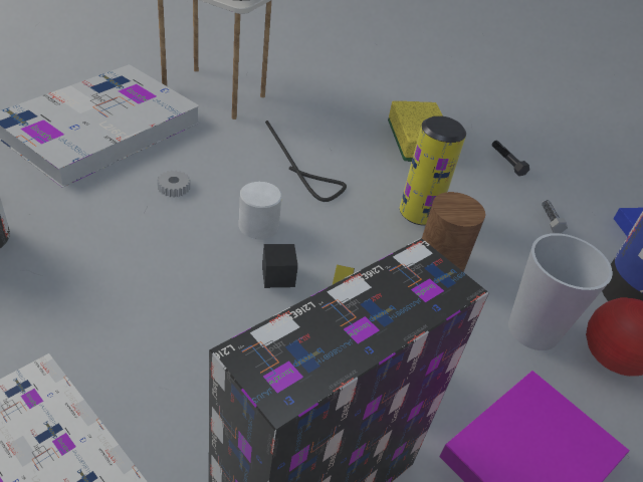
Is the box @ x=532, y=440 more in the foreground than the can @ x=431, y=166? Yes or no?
Yes.
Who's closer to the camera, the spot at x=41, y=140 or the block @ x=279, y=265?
block @ x=279, y=265
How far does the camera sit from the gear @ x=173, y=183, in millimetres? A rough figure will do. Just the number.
801
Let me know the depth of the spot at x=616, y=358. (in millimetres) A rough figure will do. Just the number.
625
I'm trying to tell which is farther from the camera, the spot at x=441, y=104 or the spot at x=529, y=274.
spot at x=441, y=104
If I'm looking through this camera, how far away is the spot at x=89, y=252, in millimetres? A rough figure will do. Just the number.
696
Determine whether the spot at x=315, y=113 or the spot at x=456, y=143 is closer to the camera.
spot at x=456, y=143
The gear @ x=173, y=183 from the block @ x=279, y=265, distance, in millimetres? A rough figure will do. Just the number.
220
